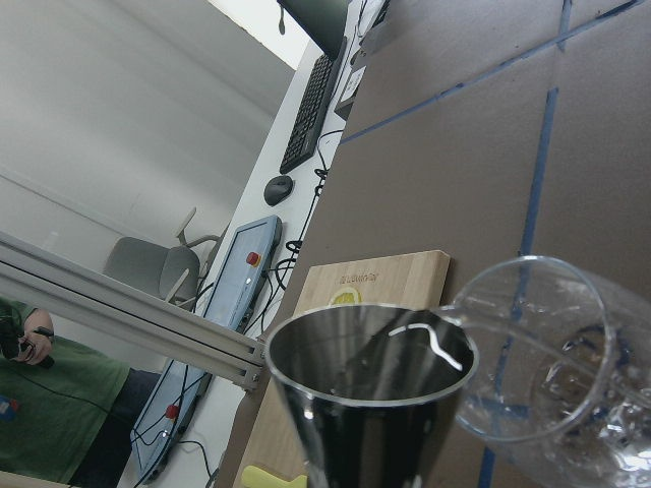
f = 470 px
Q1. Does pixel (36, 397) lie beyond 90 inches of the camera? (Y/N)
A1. N

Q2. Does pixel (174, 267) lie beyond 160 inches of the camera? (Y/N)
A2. N

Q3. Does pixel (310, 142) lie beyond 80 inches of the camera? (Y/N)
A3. N

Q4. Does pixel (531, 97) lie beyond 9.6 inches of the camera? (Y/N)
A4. Y

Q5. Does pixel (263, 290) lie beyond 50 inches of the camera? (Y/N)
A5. N

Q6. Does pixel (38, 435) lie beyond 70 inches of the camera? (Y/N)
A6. N

